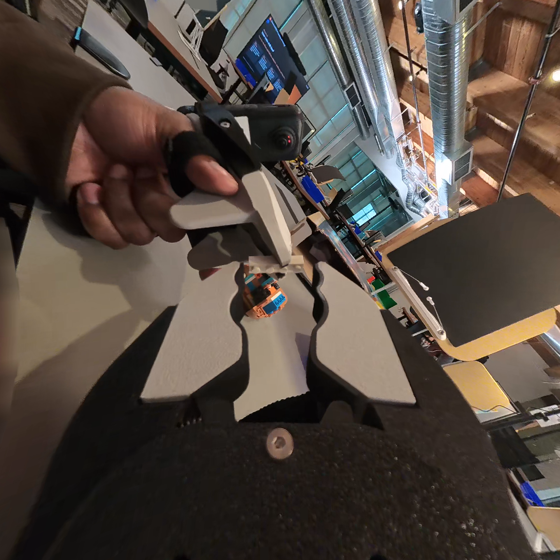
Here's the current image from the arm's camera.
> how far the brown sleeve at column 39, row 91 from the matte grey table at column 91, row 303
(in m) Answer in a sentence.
Between the brown sleeve at column 39, row 91 and the matte grey table at column 91, row 303, the distance is 0.125 m.
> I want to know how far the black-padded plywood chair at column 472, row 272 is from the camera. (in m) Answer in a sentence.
The distance between the lens and the black-padded plywood chair at column 472, row 272 is 0.589 m.
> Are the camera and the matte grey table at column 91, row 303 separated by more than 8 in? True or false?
False.
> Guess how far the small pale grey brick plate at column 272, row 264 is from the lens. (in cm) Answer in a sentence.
The small pale grey brick plate at column 272, row 264 is at a depth of 13.6 cm.
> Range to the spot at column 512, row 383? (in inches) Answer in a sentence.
The spot at column 512, row 383 sits 194.8 in from the camera.
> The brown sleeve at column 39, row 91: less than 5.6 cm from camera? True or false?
False.
